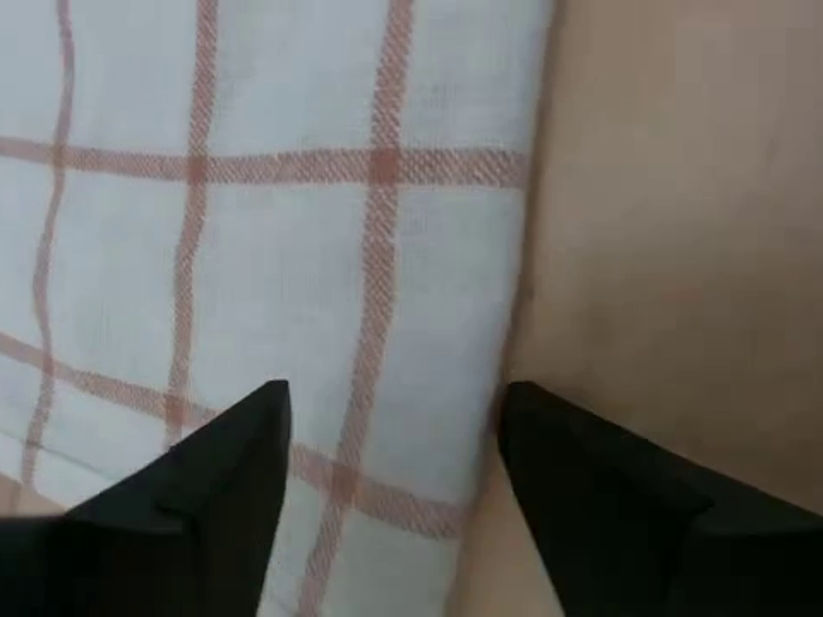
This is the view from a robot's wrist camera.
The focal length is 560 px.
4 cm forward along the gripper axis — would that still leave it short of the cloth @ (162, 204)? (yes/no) Yes
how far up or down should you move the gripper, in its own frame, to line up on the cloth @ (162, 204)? It's 31 mm up in the gripper's frame.
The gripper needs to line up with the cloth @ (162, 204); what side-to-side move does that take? Roughly 62 mm left.
